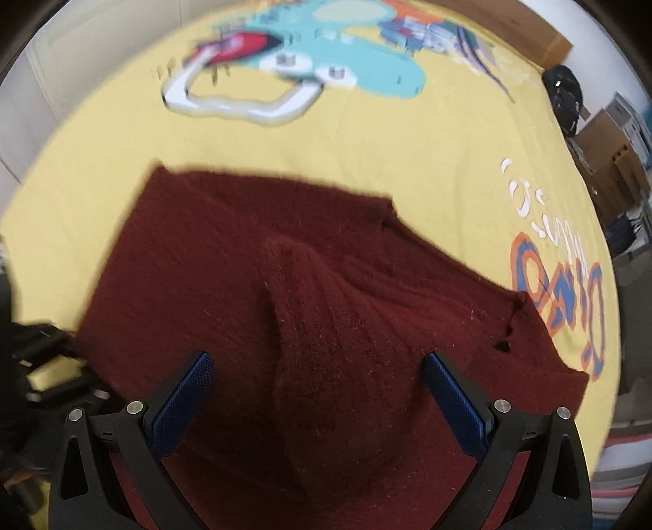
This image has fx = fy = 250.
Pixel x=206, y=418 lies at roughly 11.6 cm from the camera.
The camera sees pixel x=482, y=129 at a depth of 29.5 cm.
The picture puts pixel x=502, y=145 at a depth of 29.3 cm.
